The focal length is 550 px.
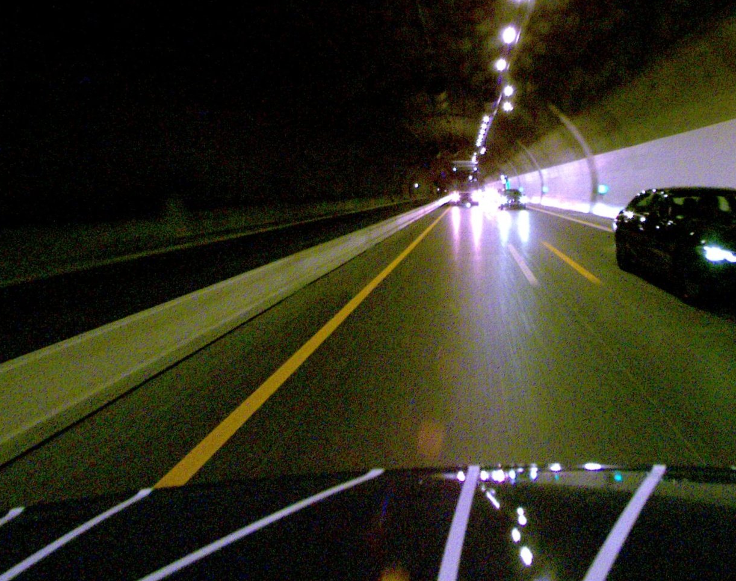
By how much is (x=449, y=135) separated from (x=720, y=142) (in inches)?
2228

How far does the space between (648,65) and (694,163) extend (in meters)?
3.21

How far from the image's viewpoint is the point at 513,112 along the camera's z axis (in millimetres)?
34897

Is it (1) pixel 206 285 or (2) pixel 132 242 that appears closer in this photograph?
(1) pixel 206 285

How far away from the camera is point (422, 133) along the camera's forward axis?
58.2 meters

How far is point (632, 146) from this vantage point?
19.2m

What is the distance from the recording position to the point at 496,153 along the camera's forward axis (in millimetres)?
71595

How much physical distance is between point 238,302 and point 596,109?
1892cm

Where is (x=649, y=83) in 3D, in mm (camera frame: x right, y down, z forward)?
(8383, -6016, 14312)

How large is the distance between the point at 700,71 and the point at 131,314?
41.3 ft

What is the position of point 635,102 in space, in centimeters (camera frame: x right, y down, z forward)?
(891, -611, 1620)

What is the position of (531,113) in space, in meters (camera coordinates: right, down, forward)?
(10.17, -10.74, 31.36)

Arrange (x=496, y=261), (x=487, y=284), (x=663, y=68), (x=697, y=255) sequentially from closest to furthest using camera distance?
1. (x=697, y=255)
2. (x=487, y=284)
3. (x=496, y=261)
4. (x=663, y=68)

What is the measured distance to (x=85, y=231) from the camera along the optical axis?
16.0m

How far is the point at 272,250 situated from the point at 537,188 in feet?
130

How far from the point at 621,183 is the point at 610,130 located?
2527mm

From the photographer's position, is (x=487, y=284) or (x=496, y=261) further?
(x=496, y=261)

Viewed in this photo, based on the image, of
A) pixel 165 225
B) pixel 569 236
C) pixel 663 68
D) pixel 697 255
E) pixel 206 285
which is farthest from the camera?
pixel 165 225

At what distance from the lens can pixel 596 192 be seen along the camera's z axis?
2669 centimetres

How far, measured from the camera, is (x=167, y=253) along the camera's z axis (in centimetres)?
1709

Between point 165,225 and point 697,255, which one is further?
point 165,225

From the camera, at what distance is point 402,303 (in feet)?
26.7

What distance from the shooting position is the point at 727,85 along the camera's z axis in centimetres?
1052
